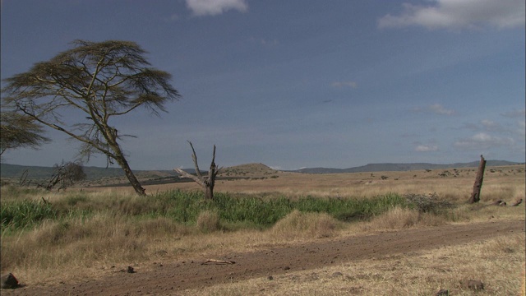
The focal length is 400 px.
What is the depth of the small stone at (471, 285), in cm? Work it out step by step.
Edge pixels: (459, 283), (484, 286)
True size ~ 36.4 cm
Size in the image = sqrt((484 - 459)**2 + (286 - 283)**2) = 25 px
Distance from the camera = focal length * true size / size in the image = 400 * 36.4 / 25 = 582.4 cm
